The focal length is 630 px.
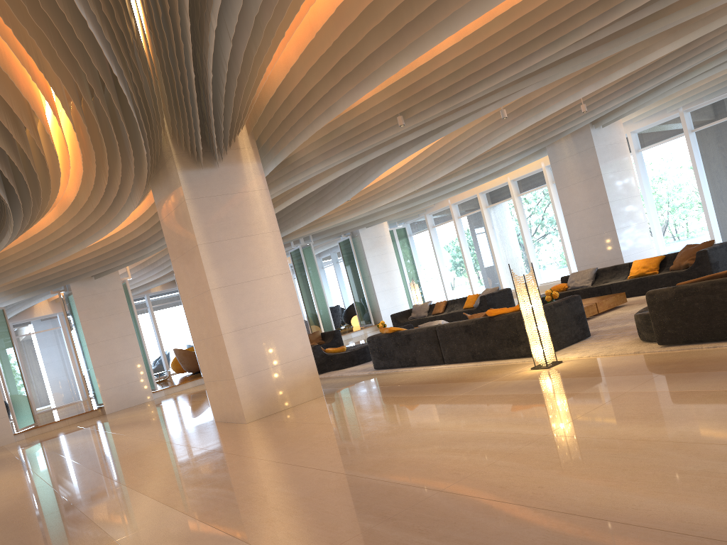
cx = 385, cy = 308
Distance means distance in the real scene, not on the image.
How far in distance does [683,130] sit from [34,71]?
1345 cm

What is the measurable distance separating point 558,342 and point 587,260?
7541 mm

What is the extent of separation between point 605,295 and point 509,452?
7101 mm

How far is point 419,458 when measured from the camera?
4633 mm

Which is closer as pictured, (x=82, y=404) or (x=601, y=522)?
(x=601, y=522)

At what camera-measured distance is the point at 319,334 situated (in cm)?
1688

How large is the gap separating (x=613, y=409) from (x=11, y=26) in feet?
17.6

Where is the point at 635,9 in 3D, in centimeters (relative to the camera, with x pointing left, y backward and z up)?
(-284, -715, 340)

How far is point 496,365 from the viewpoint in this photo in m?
7.84

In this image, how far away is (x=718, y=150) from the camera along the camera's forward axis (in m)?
14.3

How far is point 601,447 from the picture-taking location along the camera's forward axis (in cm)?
383

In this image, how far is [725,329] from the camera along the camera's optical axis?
18.6ft

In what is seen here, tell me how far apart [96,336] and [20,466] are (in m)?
6.56

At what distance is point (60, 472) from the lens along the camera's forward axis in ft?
28.2

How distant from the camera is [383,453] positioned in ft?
16.6

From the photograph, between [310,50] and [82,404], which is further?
[82,404]

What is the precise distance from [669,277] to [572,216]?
172 inches

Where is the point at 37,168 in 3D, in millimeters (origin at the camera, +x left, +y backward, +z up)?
(5241, -9500, 2118)

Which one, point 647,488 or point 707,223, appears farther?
point 707,223

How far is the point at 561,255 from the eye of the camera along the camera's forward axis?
1837 cm

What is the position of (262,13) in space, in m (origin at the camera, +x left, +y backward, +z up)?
(1.07, -5.49, 2.57)

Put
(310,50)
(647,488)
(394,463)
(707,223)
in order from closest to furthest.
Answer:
(647,488) < (394,463) < (310,50) < (707,223)

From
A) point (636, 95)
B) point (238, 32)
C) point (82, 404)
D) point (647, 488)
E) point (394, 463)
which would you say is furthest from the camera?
point (82, 404)
